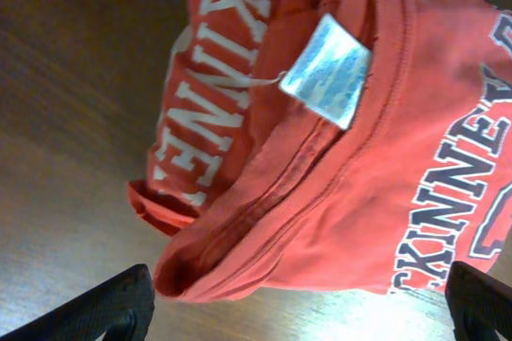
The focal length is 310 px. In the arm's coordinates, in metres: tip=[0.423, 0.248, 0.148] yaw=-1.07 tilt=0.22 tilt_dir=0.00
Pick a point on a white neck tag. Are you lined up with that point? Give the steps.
White neck tag: pixel (323, 80)
Where the gripper would land: (288, 215)
Gap right in the picture ~ 0.014 m
Gap up in the picture ~ 0.061 m
Picture right, in the arm's axes = (cos(yaw), sin(yaw)) = (cos(-1.07), sin(-1.07)) = (0.480, -0.877)
Picture up, in the arm's axes = (-sin(yaw), cos(yaw)) = (0.877, 0.480)
Move = gap right * picture right + gap up * picture up = 0.014 * (0.480, -0.877) + 0.061 * (0.877, 0.480) = (0.060, 0.017) m
New position = tip + move = (0.423, 0.248) + (0.060, 0.017) = (0.483, 0.265) m
Distance to move = sqrt(0.060**2 + 0.017**2) = 0.062 m
Lined up (within 0.02 m)? 0.062 >= 0.02, so no
